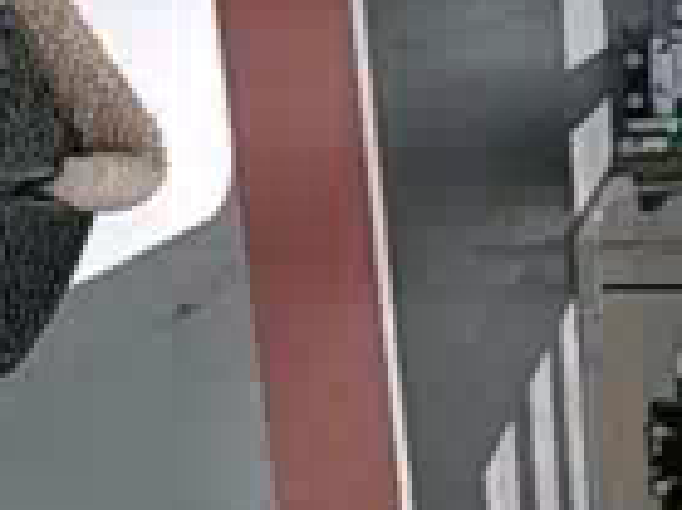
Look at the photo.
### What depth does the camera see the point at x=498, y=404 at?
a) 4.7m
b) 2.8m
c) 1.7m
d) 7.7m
a

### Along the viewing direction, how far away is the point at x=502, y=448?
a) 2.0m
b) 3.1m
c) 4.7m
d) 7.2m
c

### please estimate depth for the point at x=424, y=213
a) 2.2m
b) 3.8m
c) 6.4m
b

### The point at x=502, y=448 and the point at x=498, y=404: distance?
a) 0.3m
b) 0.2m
b

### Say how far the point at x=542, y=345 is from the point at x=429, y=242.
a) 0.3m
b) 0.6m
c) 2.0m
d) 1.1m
c

